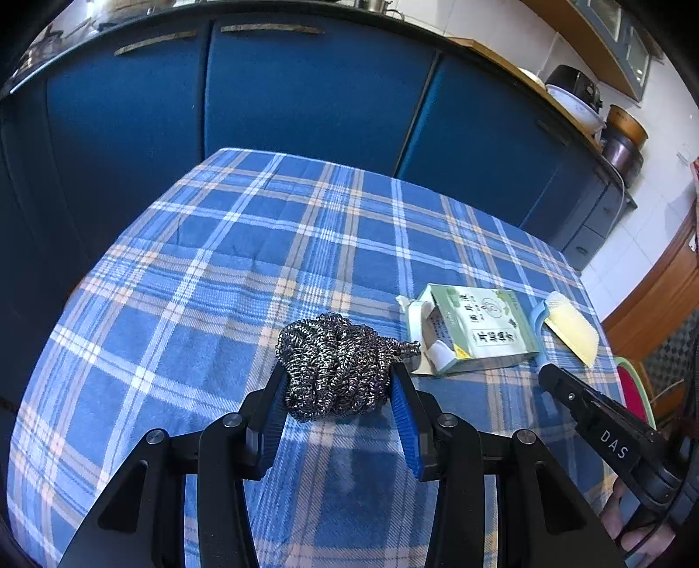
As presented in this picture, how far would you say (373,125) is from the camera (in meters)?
0.415

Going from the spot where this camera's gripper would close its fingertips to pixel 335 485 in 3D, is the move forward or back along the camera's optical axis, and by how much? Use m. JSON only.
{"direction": "back", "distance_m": 0.023}

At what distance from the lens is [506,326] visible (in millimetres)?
159

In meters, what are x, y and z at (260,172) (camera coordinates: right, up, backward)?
(-0.094, 0.143, -0.272)

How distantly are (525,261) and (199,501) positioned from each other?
36.5 centimetres

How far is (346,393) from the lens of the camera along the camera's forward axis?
99 mm

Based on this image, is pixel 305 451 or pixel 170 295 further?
pixel 170 295

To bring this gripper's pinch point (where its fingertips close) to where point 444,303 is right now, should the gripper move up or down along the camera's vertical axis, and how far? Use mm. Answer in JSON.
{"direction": "up", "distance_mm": 32}

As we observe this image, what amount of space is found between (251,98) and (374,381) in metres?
0.457

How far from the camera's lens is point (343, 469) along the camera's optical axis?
11.4cm

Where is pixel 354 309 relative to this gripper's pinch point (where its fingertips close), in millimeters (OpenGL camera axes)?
(7, 28, -47)

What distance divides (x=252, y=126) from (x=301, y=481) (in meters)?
0.487

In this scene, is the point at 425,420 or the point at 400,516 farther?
the point at 400,516

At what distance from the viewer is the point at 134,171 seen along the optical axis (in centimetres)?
36.0

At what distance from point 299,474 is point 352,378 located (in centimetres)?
6.0

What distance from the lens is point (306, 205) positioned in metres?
0.243

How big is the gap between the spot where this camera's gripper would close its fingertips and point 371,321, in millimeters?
51

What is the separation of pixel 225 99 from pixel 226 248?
335mm

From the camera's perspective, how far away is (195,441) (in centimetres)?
6.9

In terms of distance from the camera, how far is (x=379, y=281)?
0.653ft

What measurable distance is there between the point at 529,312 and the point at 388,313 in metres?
0.156

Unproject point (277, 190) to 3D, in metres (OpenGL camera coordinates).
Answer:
(-0.067, 0.110, -0.253)

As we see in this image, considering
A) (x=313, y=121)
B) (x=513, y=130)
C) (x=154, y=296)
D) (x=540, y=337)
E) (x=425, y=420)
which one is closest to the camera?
(x=425, y=420)

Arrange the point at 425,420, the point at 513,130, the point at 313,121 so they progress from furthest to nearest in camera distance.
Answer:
1. the point at 513,130
2. the point at 313,121
3. the point at 425,420

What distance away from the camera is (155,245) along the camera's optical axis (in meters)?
0.176

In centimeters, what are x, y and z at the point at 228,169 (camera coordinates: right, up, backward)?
(-13.3, 15.0, -26.8)

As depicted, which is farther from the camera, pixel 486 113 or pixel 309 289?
pixel 486 113
